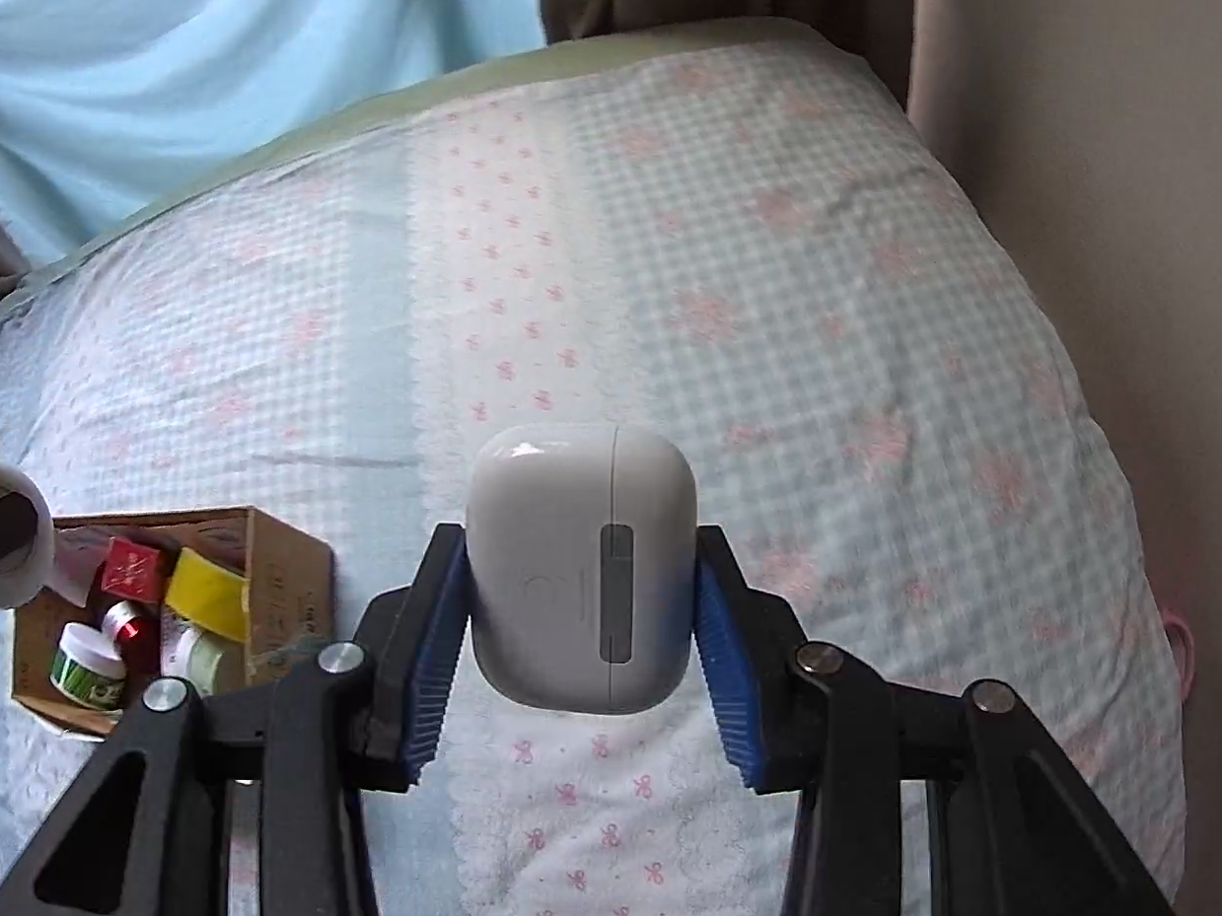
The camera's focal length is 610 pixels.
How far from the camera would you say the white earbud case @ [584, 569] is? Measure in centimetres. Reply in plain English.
In camera coordinates, the white earbud case @ [584, 569] has a depth of 10.0 centimetres.
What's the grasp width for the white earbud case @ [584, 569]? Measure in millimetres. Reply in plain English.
The true width of the white earbud case @ [584, 569] is 39 millimetres.
